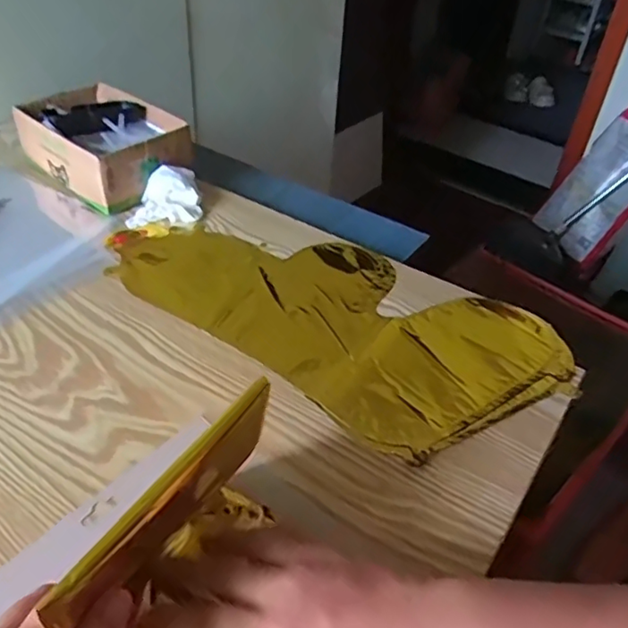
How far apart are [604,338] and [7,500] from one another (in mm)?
913

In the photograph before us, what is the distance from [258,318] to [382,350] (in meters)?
0.118

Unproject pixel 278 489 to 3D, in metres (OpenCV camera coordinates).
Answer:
(-0.024, 0.119, 0.402)

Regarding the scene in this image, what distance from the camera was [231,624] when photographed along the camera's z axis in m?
0.293

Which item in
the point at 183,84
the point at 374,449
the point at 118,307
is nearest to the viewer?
the point at 374,449

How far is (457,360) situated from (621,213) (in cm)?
160.0

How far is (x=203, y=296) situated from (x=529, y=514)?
0.481 m

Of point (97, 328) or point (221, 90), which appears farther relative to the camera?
point (221, 90)

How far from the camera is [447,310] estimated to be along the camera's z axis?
0.555 metres

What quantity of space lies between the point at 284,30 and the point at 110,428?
55.60 inches

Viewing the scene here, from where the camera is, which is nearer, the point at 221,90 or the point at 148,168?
the point at 148,168

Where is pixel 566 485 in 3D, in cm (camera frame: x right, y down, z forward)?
(31.8, 21.5, 74.9)

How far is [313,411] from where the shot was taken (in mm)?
462

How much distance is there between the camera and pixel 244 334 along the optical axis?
20.82 inches

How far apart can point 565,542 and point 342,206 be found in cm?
49.3

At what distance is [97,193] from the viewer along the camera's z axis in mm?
650

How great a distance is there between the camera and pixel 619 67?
78.94 inches

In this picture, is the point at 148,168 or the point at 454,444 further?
the point at 148,168

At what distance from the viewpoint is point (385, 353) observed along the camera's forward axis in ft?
1.638

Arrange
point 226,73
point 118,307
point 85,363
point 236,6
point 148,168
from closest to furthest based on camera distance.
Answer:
point 85,363, point 118,307, point 148,168, point 236,6, point 226,73

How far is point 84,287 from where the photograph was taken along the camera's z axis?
0.563m

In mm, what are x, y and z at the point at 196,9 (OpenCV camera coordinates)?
(-310, -803, 1555)

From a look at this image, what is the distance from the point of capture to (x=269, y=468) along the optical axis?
0.417 meters
